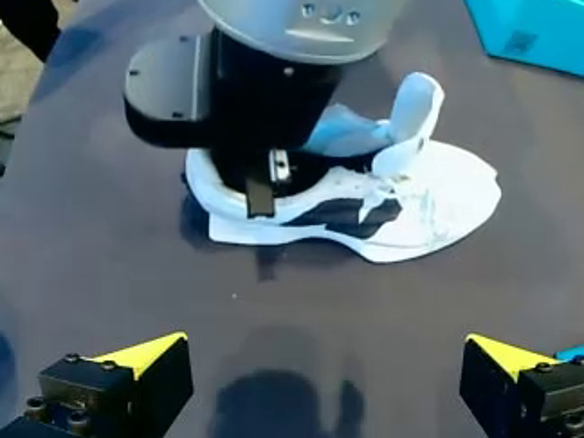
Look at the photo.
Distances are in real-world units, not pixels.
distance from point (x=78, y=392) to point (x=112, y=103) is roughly 0.425 m
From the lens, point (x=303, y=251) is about 0.358 m away.
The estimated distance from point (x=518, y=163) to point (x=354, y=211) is 0.249 m.
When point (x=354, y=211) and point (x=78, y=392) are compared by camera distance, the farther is point (x=354, y=211).
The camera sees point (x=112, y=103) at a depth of 0.413 m.
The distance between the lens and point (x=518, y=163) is 0.396 m.
